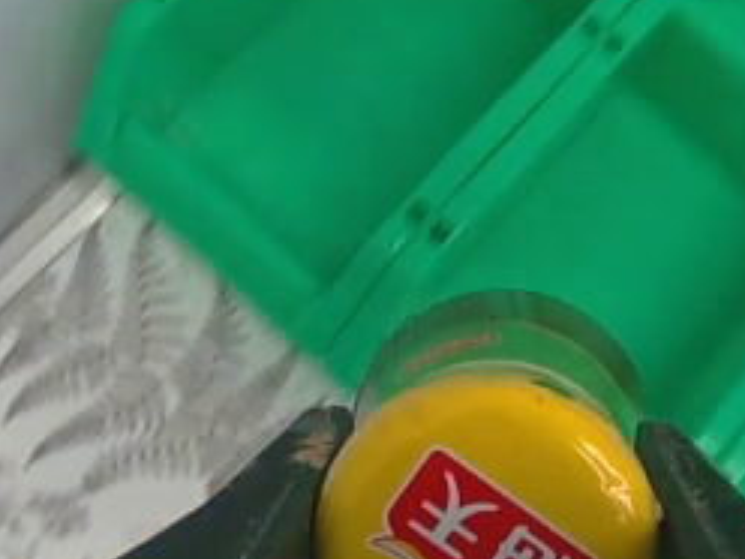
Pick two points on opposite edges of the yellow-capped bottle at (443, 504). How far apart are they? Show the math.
Real size ≈ 3.2 cm
Opposite edges: (322, 504), (656, 504)
Apparent size = 656 - 322 = 334 px
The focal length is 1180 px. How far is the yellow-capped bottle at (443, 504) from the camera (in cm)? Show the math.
Depth = focal length * real size / apparent size = 1180 * 3.2 / 334 = 11.3 cm
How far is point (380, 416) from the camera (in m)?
0.12
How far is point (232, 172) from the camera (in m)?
0.45
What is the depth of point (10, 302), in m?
0.44
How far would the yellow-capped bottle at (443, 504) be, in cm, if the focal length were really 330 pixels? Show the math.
Depth = focal length * real size / apparent size = 330 * 3.2 / 334 = 3.2 cm
